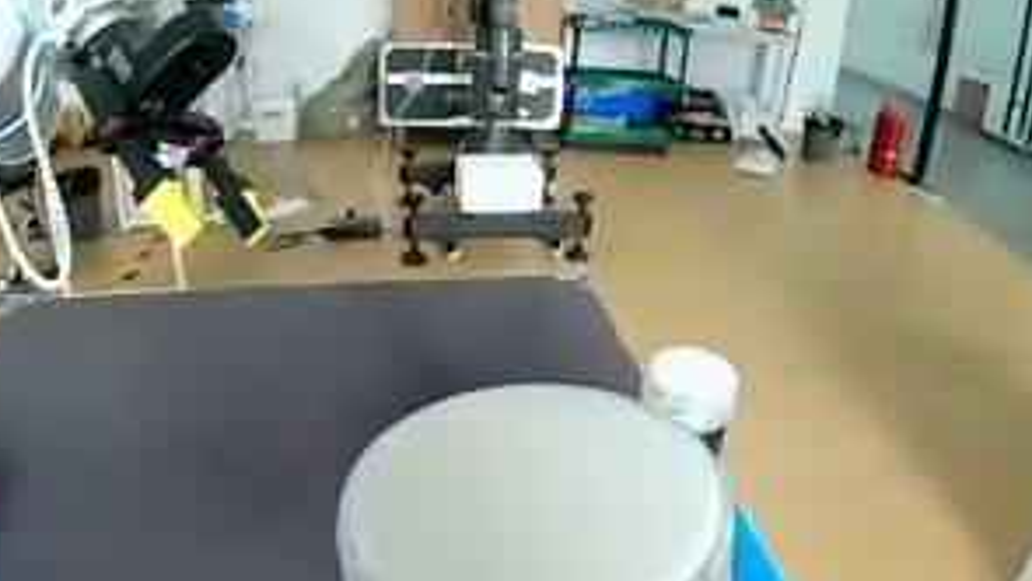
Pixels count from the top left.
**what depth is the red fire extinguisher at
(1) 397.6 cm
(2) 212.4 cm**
1

